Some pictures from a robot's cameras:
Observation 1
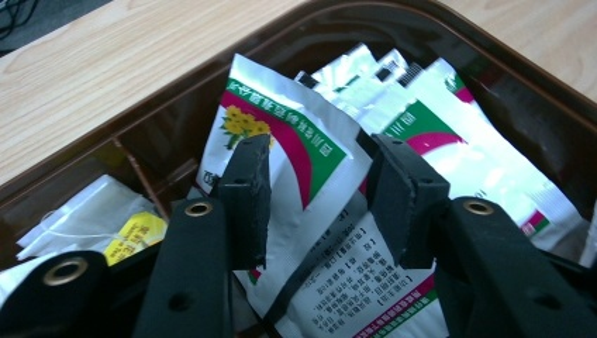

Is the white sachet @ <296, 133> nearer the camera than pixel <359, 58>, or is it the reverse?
The white sachet @ <296, 133>
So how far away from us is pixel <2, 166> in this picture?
17.8 centimeters
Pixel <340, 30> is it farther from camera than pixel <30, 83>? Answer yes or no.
No
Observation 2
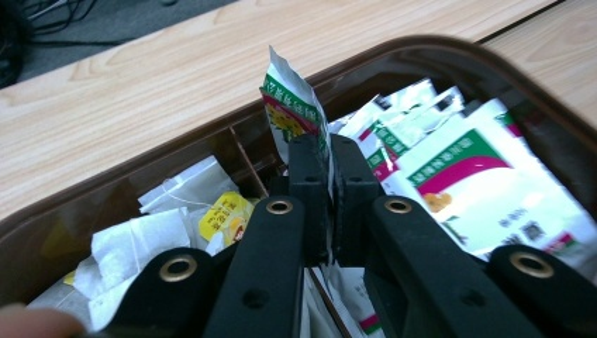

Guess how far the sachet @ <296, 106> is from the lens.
11.5 centimeters
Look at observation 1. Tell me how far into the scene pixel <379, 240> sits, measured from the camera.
9.9 centimeters
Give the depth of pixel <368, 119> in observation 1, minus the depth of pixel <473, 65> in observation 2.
-3.8 centimeters
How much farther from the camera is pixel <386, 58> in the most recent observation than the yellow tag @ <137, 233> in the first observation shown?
3.3 centimeters
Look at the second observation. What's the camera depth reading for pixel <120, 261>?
12.5 centimeters
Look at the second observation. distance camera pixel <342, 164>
9.3 centimeters
